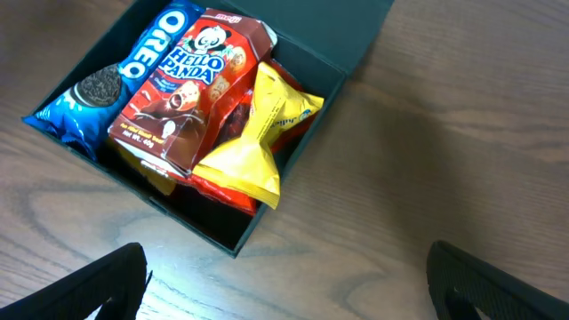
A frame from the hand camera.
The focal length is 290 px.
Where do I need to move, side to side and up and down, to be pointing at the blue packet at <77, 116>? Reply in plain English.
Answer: You'd go 6.0in to the left and 0.5in up.
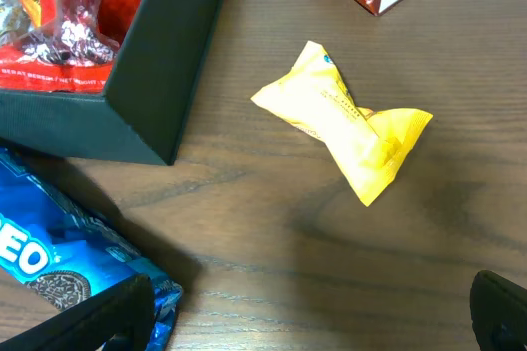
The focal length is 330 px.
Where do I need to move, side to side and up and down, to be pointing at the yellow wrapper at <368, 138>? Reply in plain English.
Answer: You'd go 1.4in to the right and 0.6in up.
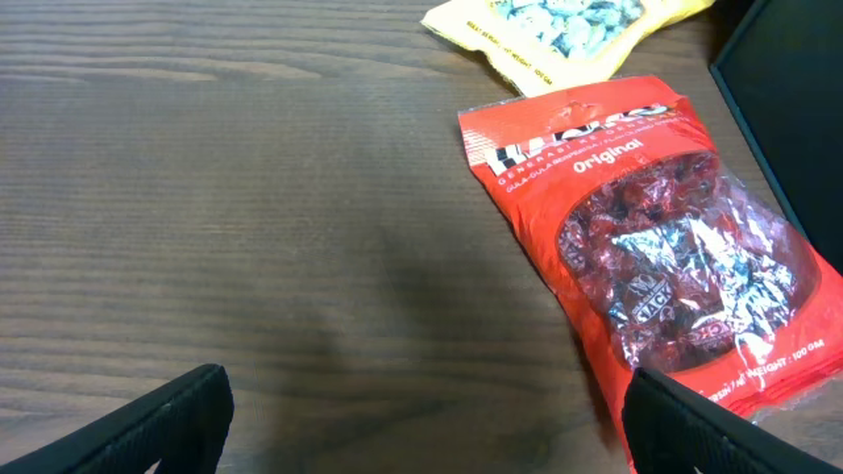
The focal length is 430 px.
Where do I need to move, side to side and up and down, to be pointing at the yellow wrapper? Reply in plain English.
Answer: You'd go 3.0in to the right and 2.6in up.
